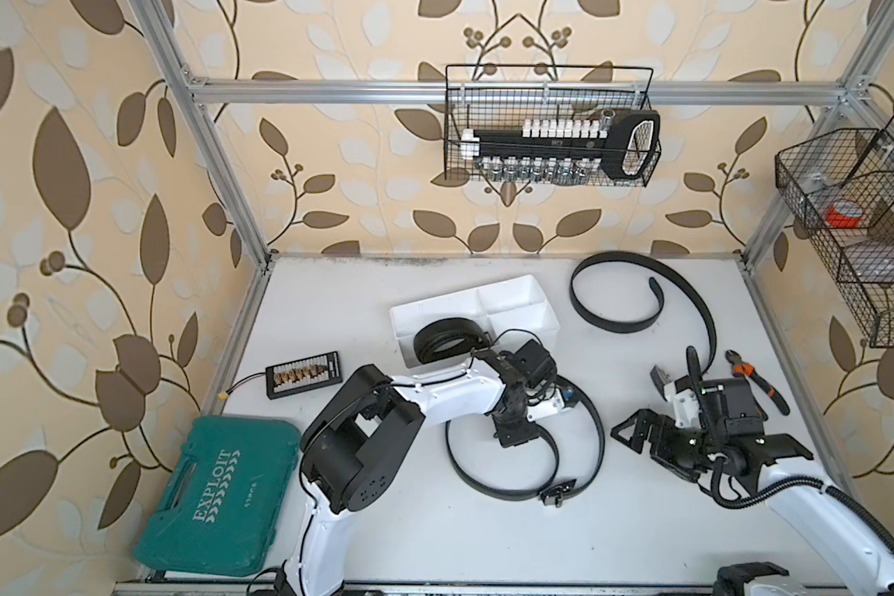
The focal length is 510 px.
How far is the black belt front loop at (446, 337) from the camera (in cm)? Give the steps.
Actual span ≈ 13.8 cm
Endpoints: (412, 349), (479, 325)
Apparent span = √((479 - 412)² + (349 - 325)²) = 71 px
Depth = focal length · actual span / apparent span = 510 · 13.8 / 71 = 99.1 cm
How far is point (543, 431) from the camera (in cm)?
92.1
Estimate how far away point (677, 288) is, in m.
1.16
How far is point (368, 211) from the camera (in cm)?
116.4
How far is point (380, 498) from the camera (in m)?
0.56
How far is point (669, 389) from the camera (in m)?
0.84
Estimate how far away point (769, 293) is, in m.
1.22
